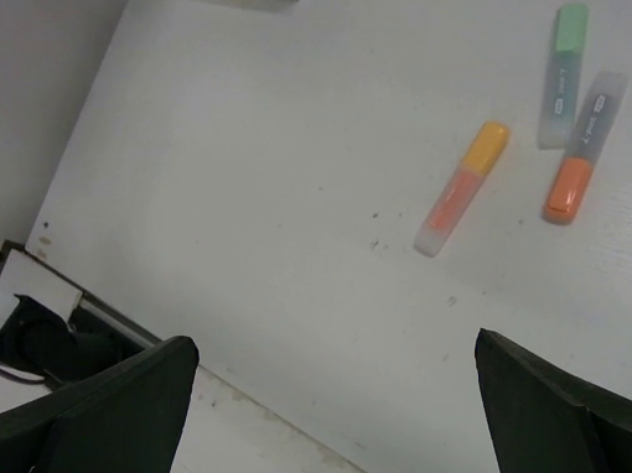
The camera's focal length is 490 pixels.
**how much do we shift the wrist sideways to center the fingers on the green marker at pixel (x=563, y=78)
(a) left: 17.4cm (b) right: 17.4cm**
(b)

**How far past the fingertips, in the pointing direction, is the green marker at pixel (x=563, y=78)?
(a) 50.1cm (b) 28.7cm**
(b)

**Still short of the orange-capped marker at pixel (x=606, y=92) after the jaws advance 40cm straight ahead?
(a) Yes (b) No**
(b)

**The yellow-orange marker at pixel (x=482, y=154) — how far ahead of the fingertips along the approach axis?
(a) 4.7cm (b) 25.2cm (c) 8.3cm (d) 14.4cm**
(b)

